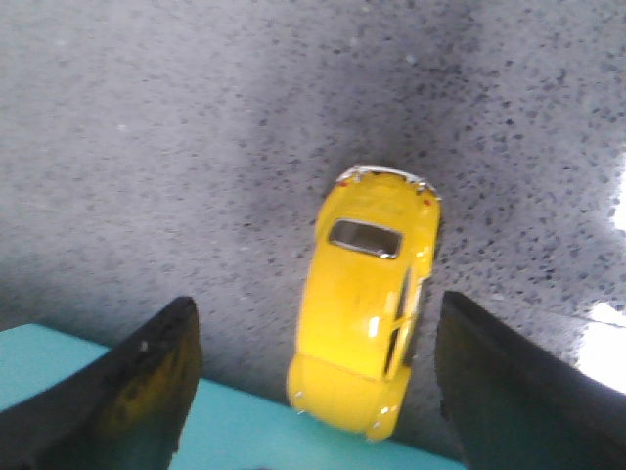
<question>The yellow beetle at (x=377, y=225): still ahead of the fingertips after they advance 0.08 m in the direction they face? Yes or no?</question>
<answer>No</answer>
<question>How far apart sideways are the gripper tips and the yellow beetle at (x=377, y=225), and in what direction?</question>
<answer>Right 23 mm</answer>
